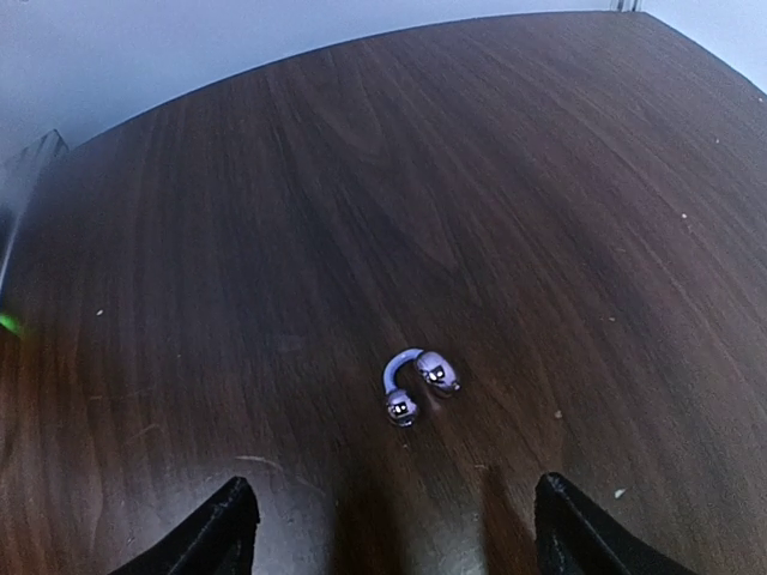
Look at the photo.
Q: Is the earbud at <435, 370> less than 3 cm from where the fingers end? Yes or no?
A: No.
